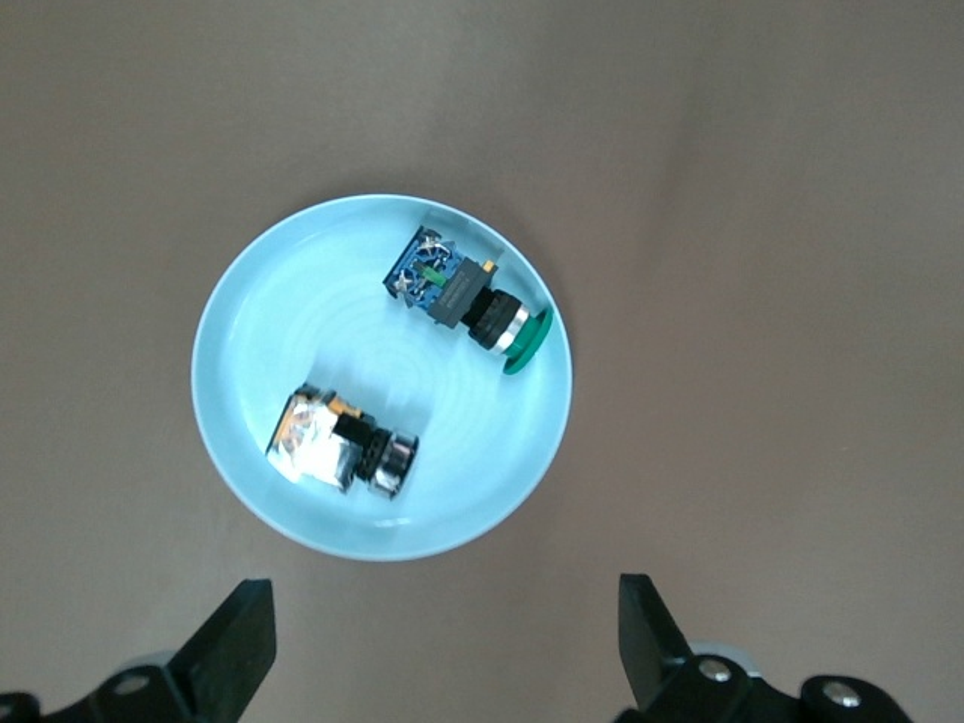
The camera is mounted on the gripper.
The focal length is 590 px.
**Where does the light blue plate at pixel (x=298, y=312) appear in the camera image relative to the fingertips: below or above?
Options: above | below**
above

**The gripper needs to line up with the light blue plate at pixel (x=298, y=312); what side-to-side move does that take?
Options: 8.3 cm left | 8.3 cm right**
8.3 cm left

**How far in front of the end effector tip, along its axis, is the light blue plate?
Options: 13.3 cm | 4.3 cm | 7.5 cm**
13.3 cm

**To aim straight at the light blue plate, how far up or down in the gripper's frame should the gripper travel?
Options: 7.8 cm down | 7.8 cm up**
7.8 cm up

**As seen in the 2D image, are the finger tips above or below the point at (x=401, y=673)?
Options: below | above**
above

